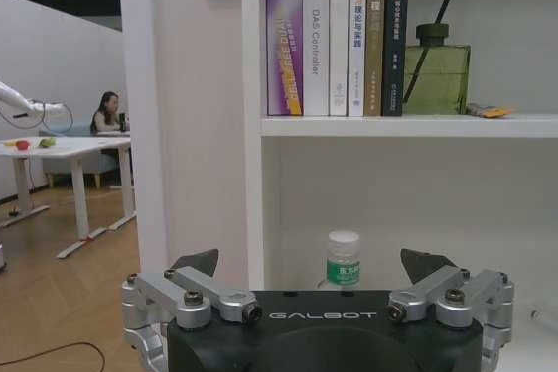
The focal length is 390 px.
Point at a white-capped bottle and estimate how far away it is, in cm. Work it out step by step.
Location: (343, 246)
Endpoints: (327, 260), (359, 260)
Size in the image = 359 - 327 = 32 px
Physical size ~ 4.0 cm
Distance from the camera = focal length * physical size / size in the image = 390 * 4.0 / 32 = 48.8 cm
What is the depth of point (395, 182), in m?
0.666
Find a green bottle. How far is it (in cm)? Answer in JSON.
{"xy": [440, 89], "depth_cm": 51.1}
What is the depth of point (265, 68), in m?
0.456
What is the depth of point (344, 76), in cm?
45.7
